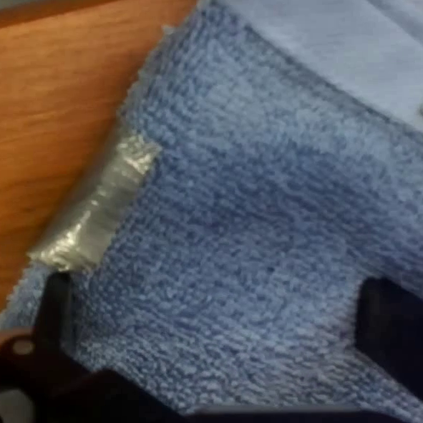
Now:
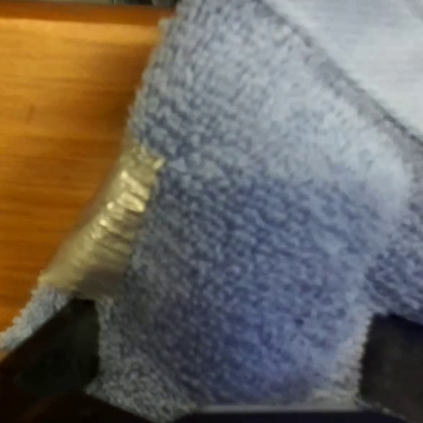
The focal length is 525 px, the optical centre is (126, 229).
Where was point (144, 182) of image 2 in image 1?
moved
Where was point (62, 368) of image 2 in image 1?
on the gripper
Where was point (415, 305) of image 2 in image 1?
moved
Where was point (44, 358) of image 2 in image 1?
on the gripper
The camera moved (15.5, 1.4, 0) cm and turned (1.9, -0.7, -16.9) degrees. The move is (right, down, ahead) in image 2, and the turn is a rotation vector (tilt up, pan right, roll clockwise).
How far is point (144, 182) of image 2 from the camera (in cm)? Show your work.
In image 1: it moved, so can't triangulate
Depth ≈ 12.3 cm
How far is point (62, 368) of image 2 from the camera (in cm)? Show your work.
In image 1: it moves with the camera, so can't triangulate
Depth ≈ 10.8 cm
